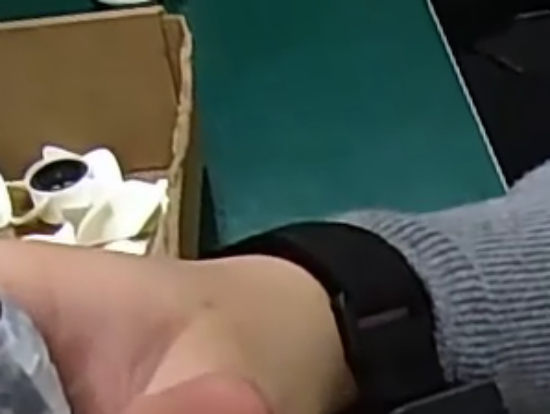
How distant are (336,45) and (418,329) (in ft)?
2.158

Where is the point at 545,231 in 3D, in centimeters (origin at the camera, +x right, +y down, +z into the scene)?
(6.8, 0.6, 26.3)

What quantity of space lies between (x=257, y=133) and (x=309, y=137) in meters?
0.044

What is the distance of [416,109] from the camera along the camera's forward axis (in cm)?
89.5

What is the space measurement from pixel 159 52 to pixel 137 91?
21 millimetres

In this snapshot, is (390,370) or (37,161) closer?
(390,370)

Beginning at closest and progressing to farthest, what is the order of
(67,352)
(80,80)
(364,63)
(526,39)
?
(67,352), (80,80), (526,39), (364,63)

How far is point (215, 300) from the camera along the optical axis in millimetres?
183

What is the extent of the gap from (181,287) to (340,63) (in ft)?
2.314

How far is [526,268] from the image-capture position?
0.252 meters

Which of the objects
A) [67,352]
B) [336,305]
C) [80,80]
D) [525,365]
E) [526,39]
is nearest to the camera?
[67,352]

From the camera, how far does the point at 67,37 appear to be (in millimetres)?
410

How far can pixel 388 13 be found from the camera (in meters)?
0.862

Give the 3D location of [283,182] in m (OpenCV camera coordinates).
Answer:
(0.007, -0.021, 0.884)

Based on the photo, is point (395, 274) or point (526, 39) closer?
point (395, 274)

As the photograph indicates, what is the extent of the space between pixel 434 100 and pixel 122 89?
510 millimetres

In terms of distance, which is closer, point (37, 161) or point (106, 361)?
point (106, 361)

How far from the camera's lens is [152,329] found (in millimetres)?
174

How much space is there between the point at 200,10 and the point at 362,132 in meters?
0.182

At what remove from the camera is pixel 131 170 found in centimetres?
44.7

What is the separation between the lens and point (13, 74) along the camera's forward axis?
1.378 ft

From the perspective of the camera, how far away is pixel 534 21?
80.8 centimetres

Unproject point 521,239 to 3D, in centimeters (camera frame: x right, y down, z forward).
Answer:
(6.0, 0.8, 25.7)
